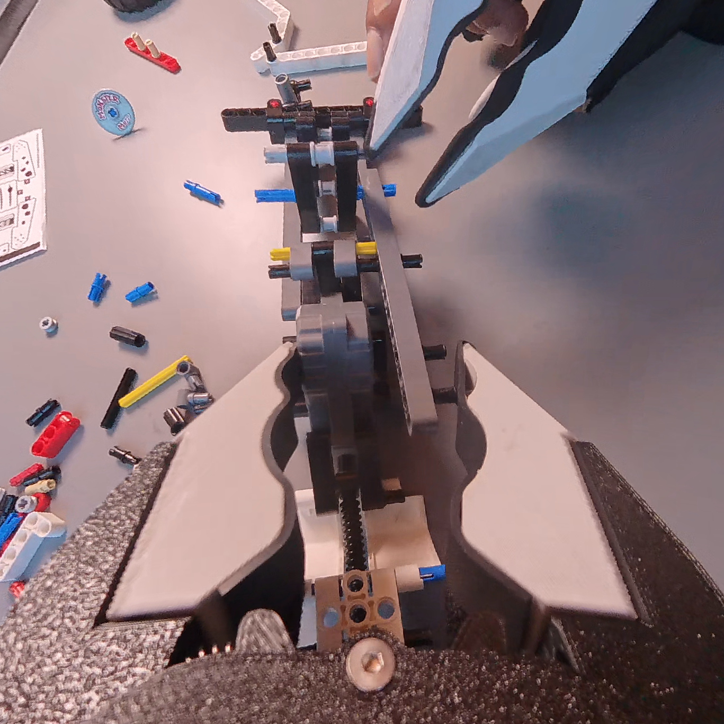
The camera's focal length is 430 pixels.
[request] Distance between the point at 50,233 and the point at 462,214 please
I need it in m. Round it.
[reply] Approx. 0.24 m
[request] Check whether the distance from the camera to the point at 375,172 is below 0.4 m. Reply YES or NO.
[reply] YES
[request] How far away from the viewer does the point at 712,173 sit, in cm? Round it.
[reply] Approx. 19 cm
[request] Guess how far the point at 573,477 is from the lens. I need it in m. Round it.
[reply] Approx. 0.08 m
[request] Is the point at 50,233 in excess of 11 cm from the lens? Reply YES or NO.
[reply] YES
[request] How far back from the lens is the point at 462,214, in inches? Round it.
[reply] Approx. 8 in
